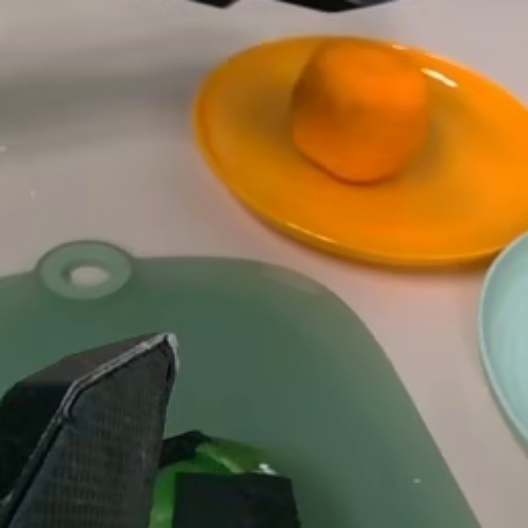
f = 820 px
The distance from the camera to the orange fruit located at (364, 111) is 15.3 inches.
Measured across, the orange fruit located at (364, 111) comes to 2.8 inches.
